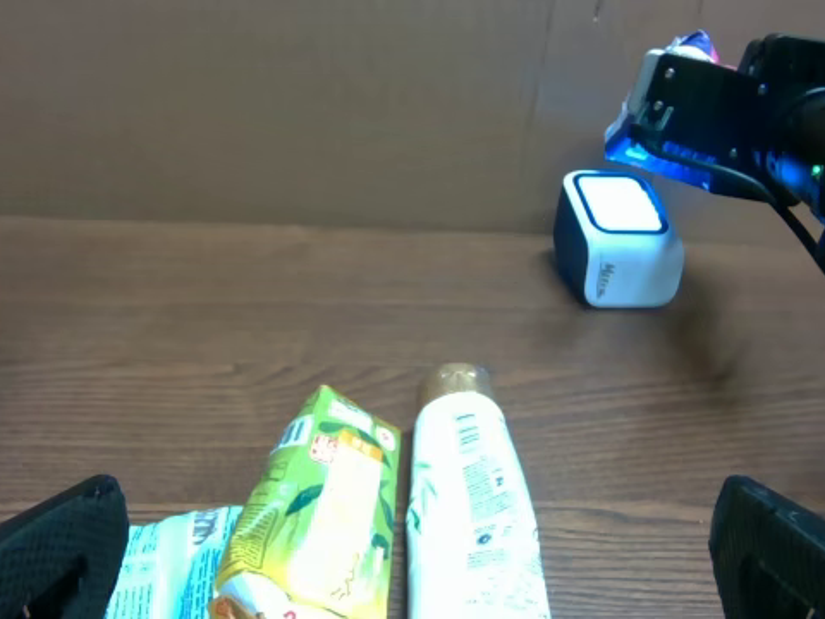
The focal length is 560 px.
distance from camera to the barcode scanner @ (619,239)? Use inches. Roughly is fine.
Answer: 19 inches
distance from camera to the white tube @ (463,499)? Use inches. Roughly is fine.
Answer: 10 inches
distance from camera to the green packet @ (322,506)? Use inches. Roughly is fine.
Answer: 10 inches
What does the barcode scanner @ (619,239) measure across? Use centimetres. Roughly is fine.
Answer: 11 centimetres
